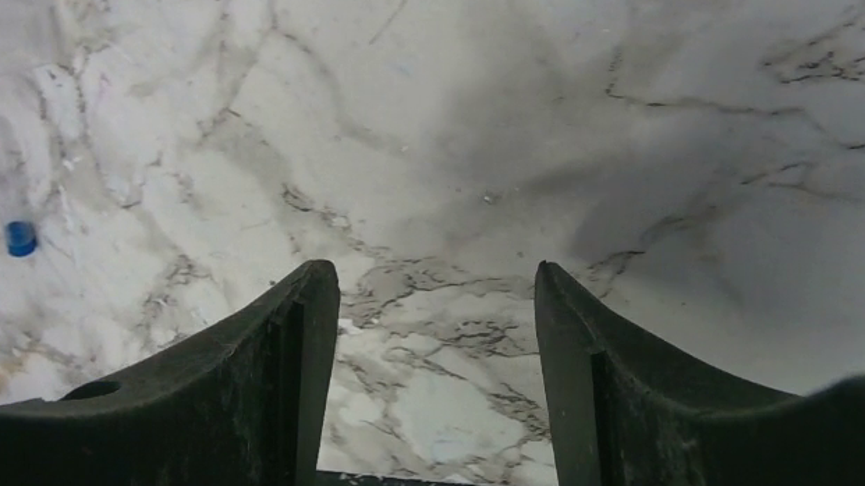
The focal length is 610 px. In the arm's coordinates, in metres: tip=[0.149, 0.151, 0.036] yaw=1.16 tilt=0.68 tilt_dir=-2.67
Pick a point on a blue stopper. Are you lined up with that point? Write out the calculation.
Blue stopper: at (20, 230)
Spot straight below the gripper: (486, 232)
Gap right in the image ≈ -0.288 m
Gap up in the image ≈ -0.077 m
Image right, in the arm's axes = (cos(yaw), sin(yaw)) = (cos(1.16), sin(1.16)) = (0.399, 0.917)
Image up, in the arm's axes = (-sin(yaw), cos(yaw)) = (-0.917, 0.399)
Move = gap right * image right + gap up * image up = -0.288 * (0.399, 0.917) + (-0.077) * (-0.917, 0.399) = (-0.044, -0.295) m
New position = tip + move = (0.149, 0.151) + (-0.044, -0.295) = (0.105, -0.144) m
Distance to move = sqrt((-0.044)^2 + (-0.295)^2) = 0.298 m
Lined up (within 0.02 m)? 0.298 >= 0.02, so no
